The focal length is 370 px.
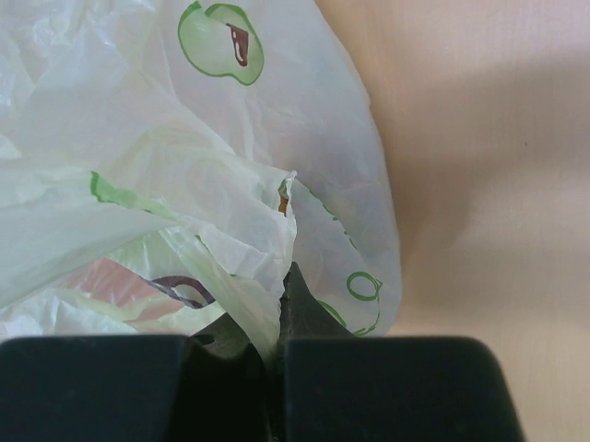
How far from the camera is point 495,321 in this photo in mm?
229

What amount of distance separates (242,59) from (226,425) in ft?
0.669

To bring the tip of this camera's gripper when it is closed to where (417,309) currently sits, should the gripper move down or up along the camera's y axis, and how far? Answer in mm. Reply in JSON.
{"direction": "down", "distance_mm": 43}

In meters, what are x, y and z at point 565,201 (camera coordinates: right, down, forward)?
(0.138, -0.012, 0.185)

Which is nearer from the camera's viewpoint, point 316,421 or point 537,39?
point 316,421

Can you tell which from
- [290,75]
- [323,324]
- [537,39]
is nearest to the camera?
[323,324]

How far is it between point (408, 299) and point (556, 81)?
159mm

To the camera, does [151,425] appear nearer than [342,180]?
Yes

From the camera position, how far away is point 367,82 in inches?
8.91

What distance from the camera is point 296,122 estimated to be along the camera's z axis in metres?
0.215

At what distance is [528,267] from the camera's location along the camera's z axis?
0.206m

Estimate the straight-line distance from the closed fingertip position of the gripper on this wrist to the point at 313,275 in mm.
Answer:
56

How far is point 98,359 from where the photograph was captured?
0.033 metres

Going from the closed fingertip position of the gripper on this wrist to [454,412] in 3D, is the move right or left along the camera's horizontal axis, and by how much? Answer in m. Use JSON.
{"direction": "right", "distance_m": 0.018}

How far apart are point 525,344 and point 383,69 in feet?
0.622

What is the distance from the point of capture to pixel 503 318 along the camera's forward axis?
225 millimetres

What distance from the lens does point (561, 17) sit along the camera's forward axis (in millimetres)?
162

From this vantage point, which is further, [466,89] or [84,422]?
[466,89]

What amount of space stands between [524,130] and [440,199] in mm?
58

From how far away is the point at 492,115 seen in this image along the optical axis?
0.191 meters

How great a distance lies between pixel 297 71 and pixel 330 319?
170 millimetres

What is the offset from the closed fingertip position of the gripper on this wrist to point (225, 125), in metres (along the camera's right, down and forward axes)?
(-0.035, -0.074, 0.055)

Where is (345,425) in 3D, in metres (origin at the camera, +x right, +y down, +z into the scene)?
(0.004, 0.016, 0.029)

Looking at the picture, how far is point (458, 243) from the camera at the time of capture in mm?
227

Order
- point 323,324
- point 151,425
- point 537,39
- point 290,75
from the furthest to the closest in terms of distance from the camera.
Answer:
1. point 290,75
2. point 537,39
3. point 323,324
4. point 151,425

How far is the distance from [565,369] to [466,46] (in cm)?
19.4

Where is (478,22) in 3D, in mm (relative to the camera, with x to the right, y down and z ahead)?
(91, -101, 181)
